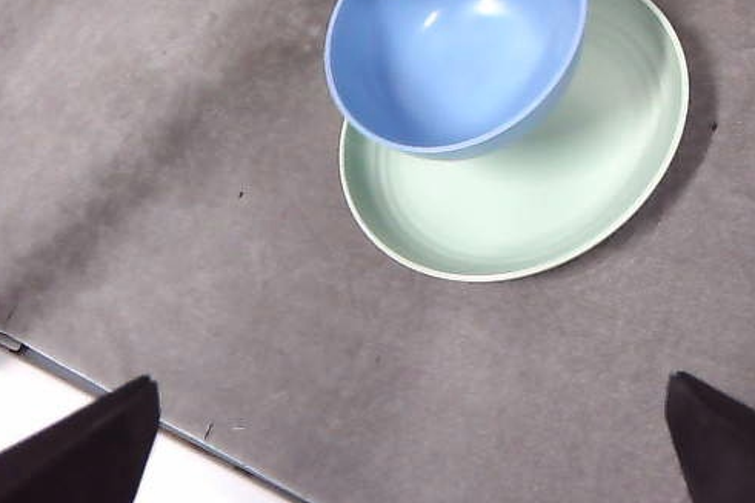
wrist-cam gripper alignment to the bowl at (449, 71) (centimetres; count right and down as positive)	+2, -1
the green plate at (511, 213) side relative to gripper (left/right)	right
tool tip to the green plate along axis (centimetres)	25
remaining stroke from the jaw tips to the bowl at (449, 71) (centimetres)	30
